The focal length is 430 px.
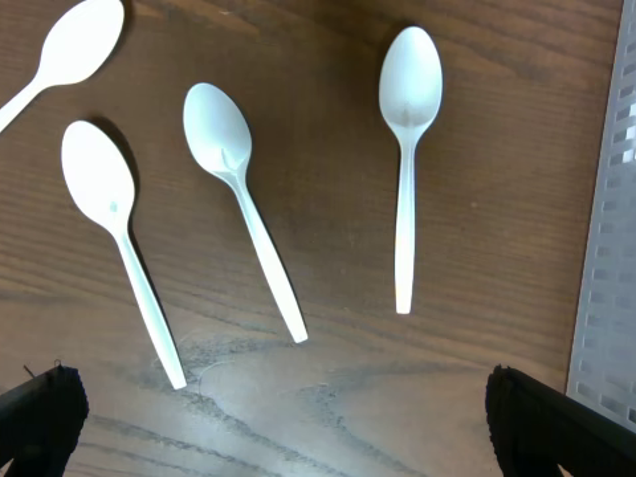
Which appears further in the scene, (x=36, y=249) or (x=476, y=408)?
(x=476, y=408)

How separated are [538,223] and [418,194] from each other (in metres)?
0.077

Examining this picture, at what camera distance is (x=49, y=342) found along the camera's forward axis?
0.249 m

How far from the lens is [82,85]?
252 mm

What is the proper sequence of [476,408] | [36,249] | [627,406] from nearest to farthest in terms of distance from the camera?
1. [627,406]
2. [36,249]
3. [476,408]

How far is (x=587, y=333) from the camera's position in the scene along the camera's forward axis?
0.267m

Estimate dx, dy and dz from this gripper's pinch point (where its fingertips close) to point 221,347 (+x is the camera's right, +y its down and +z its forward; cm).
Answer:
(-5.0, 3.3, 16.4)

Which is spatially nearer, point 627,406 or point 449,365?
point 627,406

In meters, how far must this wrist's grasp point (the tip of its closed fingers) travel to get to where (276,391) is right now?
0.178

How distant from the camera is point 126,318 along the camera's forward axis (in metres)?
0.253

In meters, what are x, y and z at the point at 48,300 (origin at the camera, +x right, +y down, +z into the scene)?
(-0.165, 0.038, 0.249)

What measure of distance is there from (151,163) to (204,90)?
55mm

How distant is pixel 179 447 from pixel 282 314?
0.339 ft

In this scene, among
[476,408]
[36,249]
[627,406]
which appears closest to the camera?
[627,406]

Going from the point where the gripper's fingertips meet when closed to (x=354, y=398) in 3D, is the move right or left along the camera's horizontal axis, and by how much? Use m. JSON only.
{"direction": "right", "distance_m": 0.031}

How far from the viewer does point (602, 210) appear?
0.272 metres

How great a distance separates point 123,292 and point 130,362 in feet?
0.142

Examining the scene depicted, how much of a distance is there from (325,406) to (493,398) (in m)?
0.184

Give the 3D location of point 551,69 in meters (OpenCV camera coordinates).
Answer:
(0.145, -0.105, 0.280)

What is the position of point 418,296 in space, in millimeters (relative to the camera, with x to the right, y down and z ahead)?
(60, 35, 270)

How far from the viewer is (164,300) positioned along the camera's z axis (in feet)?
0.839

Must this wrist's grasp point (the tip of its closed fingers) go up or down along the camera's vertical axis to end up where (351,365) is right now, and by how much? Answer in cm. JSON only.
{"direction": "down", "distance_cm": 4.4}

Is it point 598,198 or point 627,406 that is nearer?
point 627,406

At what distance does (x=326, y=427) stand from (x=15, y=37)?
308mm

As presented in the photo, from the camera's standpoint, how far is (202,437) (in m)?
0.257

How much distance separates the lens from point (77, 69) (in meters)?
0.244

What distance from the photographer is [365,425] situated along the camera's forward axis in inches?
10.50
